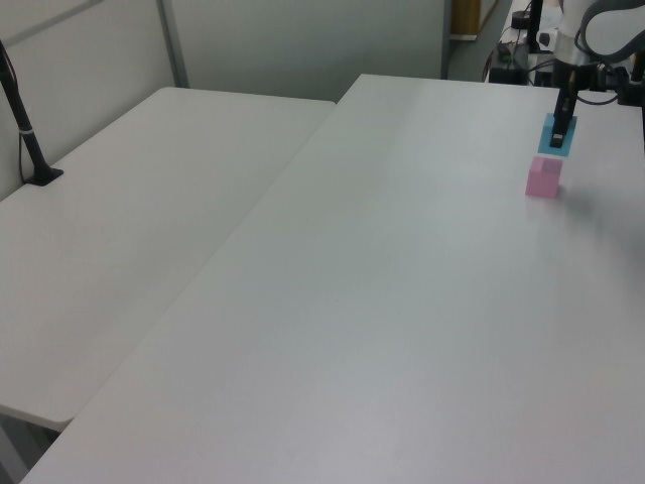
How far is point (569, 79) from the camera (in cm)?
113.7
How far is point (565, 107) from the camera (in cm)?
115.4
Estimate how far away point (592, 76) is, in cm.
114.0
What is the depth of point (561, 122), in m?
1.166
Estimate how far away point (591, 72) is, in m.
1.130
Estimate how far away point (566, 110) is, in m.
1.148
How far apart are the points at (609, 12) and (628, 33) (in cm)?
4.4
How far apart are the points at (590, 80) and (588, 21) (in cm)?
18.9
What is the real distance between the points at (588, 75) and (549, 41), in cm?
9.4
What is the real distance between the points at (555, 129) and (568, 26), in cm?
19.3
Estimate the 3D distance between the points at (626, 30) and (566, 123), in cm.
24.7
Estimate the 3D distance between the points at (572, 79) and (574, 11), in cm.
12.5
